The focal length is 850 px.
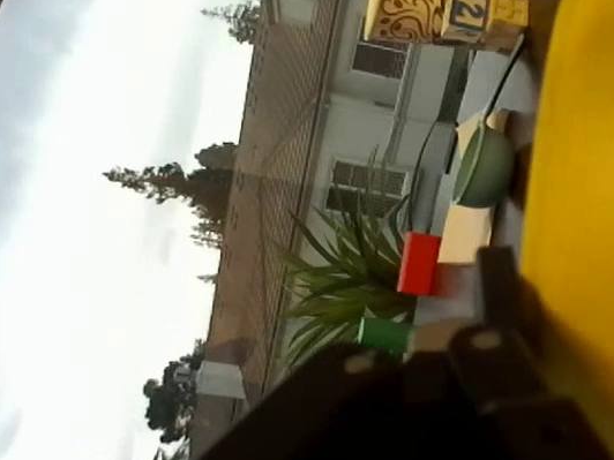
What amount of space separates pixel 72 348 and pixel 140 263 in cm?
18.9

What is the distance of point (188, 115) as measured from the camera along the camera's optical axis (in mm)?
1715

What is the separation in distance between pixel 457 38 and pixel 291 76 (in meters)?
1.118

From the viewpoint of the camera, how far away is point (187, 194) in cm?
168.8

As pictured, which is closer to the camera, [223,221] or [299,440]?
[299,440]

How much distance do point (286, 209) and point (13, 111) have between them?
1.728 feet

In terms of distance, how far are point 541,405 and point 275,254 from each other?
5.289 ft

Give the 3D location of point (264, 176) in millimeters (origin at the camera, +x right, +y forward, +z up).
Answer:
(-80, 1727, 107)

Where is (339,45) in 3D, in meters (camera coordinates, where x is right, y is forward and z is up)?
(0.071, 1.785, 0.389)

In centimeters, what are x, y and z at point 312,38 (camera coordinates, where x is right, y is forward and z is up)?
(1.3, 177.9, 40.0)

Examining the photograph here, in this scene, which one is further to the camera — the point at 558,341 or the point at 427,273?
the point at 427,273

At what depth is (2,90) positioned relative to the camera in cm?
165.9

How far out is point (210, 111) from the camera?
1725mm

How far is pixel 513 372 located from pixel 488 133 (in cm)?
49.5

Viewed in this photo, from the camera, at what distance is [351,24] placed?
70.48 inches

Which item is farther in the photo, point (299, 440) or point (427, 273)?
point (427, 273)

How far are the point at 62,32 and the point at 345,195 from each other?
0.619m

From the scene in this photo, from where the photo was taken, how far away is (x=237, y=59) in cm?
174.9

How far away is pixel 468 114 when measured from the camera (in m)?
0.795

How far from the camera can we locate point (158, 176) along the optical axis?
1.683 m

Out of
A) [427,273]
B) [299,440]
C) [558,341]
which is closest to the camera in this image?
[299,440]

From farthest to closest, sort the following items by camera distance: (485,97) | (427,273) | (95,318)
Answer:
1. (95,318)
2. (427,273)
3. (485,97)

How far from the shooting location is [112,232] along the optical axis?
164.9 centimetres
